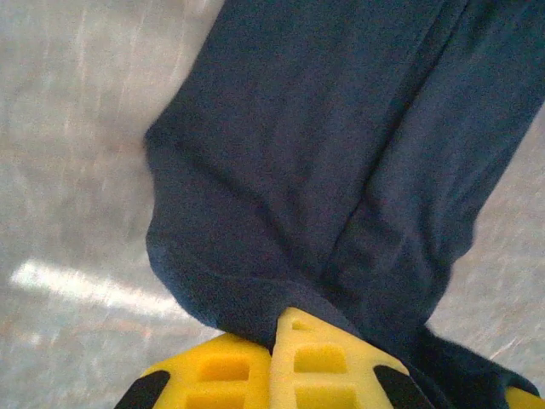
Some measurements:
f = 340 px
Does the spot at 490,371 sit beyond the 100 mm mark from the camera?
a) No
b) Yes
b

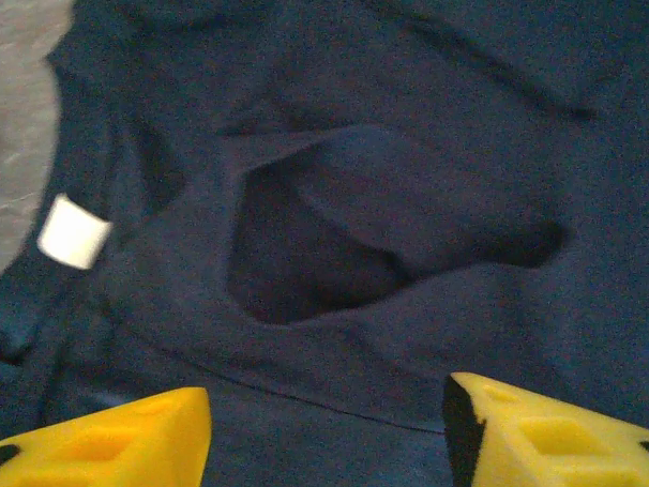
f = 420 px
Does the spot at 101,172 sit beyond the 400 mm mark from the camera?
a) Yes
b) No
b

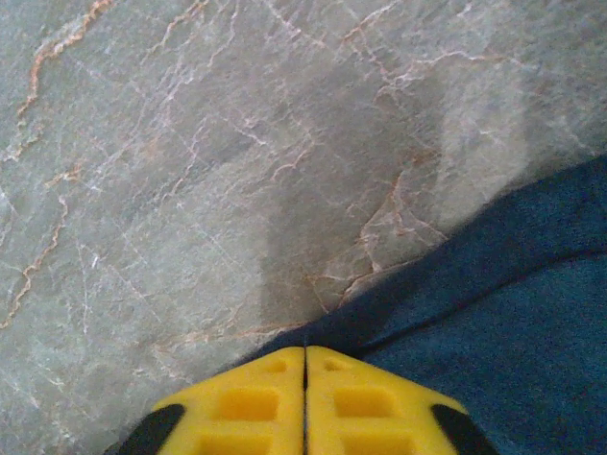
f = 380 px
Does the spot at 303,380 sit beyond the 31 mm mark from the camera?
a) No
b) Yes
b

